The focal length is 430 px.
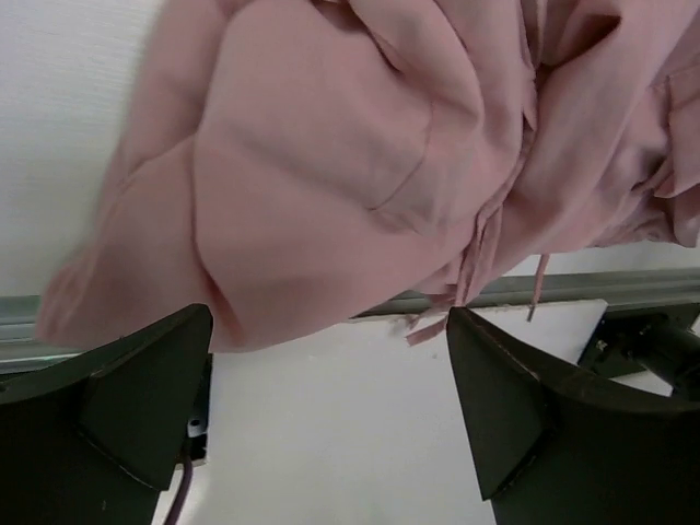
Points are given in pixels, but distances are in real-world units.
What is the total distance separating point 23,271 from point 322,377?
0.690ft

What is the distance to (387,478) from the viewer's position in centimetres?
44.9

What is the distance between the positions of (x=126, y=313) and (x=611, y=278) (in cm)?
45.4

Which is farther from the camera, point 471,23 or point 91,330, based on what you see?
point 91,330

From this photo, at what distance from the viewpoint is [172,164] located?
0.184 meters

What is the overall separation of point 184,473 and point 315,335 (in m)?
0.143

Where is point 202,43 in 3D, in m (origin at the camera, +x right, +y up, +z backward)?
(-0.066, 0.106, -0.201)

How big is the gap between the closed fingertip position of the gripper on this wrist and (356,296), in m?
0.089

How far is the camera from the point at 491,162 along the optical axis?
20.8cm

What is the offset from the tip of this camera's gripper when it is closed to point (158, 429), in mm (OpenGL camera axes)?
(-42, -26, 39)

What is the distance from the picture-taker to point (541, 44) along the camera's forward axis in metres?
0.194

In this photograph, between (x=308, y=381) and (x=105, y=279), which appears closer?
(x=105, y=279)

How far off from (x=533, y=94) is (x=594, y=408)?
18.3 cm

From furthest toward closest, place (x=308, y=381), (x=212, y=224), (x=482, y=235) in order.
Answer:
(x=308, y=381) > (x=482, y=235) > (x=212, y=224)

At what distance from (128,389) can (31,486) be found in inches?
1.14

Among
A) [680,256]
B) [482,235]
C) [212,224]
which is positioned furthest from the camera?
[680,256]

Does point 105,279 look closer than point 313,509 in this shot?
Yes

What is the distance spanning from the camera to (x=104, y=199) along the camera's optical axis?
21.5 cm

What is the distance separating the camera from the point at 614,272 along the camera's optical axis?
43.9 centimetres

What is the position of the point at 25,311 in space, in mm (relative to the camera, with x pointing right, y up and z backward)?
(-175, -25, -236)

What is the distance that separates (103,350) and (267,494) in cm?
34.1

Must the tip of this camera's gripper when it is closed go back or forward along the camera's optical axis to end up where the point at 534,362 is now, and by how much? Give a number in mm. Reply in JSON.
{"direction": "back", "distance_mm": 57}

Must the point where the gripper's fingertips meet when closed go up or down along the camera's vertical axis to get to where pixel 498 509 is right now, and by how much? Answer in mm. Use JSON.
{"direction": "down", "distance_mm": 41}

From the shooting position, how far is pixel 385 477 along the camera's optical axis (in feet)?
1.467

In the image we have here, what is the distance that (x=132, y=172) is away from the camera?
0.197 meters

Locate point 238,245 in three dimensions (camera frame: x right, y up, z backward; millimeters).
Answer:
(-47, 10, -195)

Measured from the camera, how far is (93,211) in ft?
0.739
